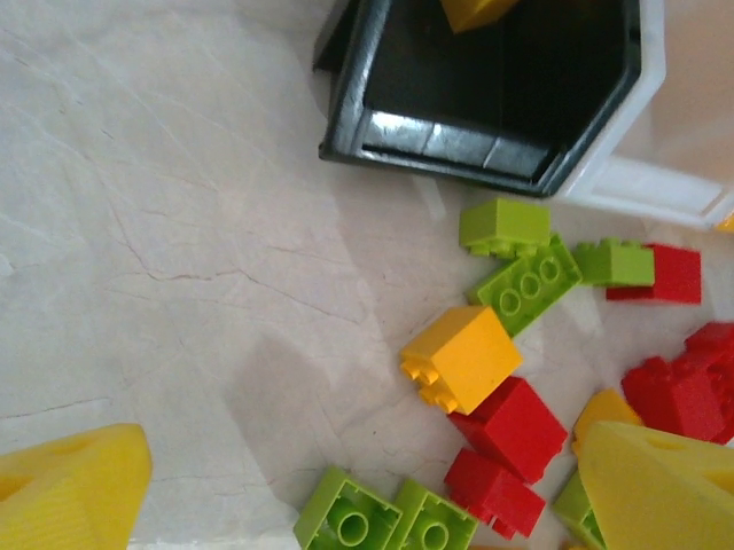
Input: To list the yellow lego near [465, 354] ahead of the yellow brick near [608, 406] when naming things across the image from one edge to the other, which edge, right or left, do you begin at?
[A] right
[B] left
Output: [B]
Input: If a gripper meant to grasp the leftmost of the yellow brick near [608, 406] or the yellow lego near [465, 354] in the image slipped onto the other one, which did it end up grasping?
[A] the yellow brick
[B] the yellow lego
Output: [A]
